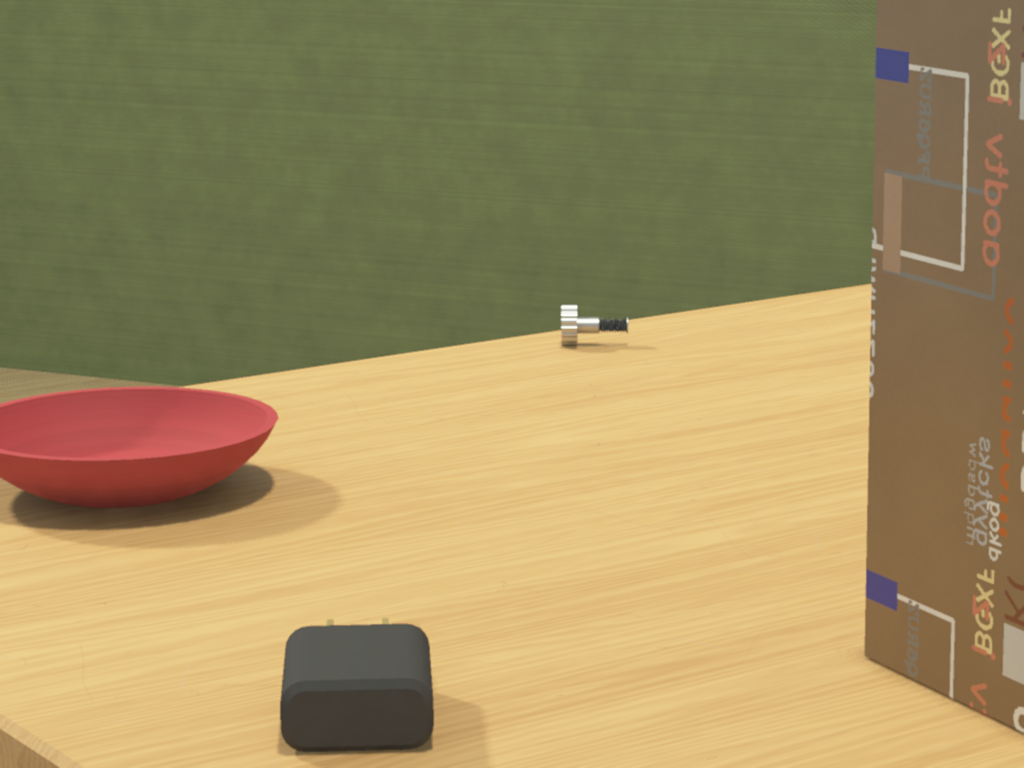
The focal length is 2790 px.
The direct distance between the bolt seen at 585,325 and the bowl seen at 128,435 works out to 8.4 in.
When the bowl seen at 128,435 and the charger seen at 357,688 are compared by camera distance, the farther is the bowl.
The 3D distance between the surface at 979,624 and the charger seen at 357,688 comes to 5.3 in.
